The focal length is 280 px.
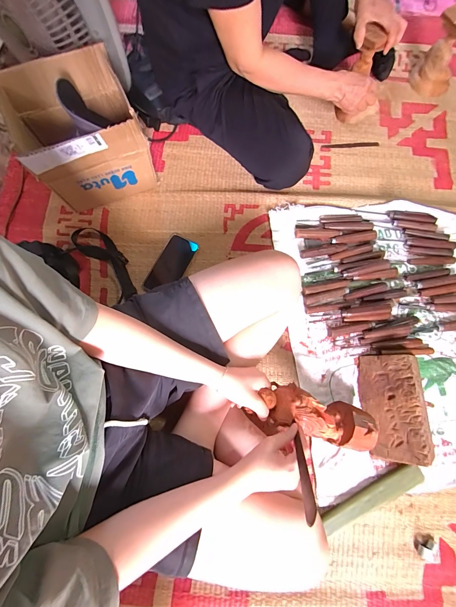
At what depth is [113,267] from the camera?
2.233 ft

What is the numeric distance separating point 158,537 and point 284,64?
88.8 cm

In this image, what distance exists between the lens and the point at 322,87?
66.2 centimetres

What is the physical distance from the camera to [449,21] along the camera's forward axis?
679 mm

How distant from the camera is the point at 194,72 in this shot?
2.059 ft

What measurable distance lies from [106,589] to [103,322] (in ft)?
0.95

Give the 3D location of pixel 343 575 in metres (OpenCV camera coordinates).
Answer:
(0.220, 0.520, 0.529)

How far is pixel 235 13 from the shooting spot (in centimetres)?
48.9

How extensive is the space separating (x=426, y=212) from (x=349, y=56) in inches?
20.81

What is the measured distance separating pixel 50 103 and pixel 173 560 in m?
0.86

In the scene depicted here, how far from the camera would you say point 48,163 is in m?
0.53

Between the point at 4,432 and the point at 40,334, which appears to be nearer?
the point at 4,432

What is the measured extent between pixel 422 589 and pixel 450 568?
67 millimetres

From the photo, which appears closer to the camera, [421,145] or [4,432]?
[4,432]

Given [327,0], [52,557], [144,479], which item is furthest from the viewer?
[327,0]

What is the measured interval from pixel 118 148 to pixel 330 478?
790 millimetres

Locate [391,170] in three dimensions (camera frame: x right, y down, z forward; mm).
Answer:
(452, -368, 766)

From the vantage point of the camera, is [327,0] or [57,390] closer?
[57,390]

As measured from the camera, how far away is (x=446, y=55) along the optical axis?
74.0 centimetres

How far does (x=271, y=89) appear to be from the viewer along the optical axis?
0.66 meters

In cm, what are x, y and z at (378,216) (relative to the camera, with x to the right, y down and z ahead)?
(38.8, -22.5, 71.7)

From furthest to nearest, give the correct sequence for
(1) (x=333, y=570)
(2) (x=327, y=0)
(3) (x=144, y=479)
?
(2) (x=327, y=0)
(1) (x=333, y=570)
(3) (x=144, y=479)

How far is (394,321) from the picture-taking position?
645 mm
